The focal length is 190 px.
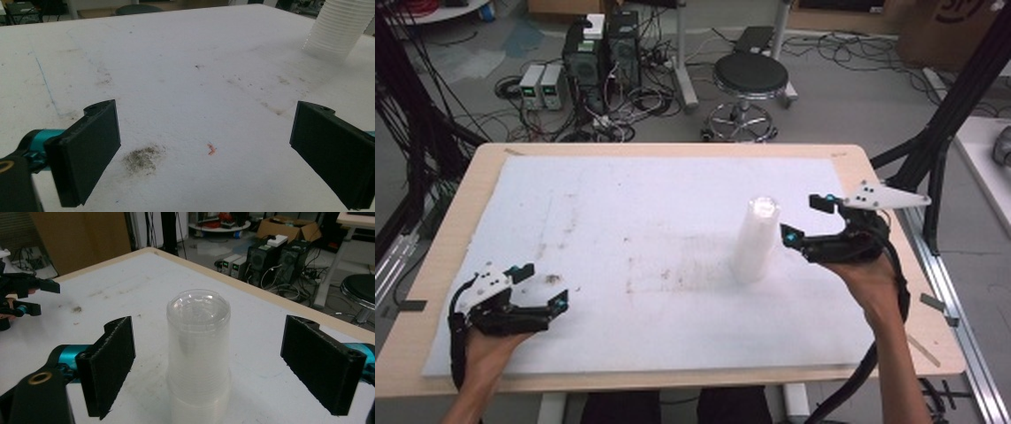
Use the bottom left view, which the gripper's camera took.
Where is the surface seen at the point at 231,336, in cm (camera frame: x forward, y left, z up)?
(37.5, -8.6, -3.6)

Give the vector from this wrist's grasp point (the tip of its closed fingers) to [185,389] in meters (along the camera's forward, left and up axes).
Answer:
(0.069, 0.010, -0.062)

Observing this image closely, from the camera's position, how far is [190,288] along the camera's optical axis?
51.5 cm

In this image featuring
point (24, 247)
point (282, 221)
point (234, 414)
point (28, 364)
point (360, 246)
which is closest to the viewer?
point (234, 414)

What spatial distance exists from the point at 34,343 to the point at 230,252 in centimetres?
232.8

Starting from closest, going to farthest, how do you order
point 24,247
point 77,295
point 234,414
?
point 234,414 < point 77,295 < point 24,247

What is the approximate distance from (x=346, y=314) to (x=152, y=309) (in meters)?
1.33

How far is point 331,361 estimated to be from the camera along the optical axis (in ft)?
0.23

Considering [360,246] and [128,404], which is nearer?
[128,404]

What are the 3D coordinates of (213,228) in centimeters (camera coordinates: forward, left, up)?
(263.1, -36.1, 123.0)

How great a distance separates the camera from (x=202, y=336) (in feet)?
0.45

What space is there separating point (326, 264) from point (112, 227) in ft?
7.24

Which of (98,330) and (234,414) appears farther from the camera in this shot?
(98,330)

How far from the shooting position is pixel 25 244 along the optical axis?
1.92 meters

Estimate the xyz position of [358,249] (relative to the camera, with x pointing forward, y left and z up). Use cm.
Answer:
(137.6, -123.4, 49.2)

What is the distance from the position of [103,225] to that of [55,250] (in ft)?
1.48

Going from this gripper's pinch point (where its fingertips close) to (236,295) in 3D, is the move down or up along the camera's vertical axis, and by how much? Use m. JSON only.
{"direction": "up", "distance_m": 0.063}

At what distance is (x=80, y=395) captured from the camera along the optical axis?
0.29m

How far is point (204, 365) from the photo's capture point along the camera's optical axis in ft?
0.51

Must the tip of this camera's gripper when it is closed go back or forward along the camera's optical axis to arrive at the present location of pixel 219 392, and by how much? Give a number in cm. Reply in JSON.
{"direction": "forward", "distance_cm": 7.4}

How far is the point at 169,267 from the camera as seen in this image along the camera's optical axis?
0.62 meters

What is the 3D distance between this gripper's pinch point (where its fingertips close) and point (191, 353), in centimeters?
4.2

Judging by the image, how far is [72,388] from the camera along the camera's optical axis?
0.30 meters

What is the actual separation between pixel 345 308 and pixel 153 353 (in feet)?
5.50

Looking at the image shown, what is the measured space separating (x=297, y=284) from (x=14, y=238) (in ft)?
8.98

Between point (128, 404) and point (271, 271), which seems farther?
point (271, 271)

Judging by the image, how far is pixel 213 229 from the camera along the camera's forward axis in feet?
8.58
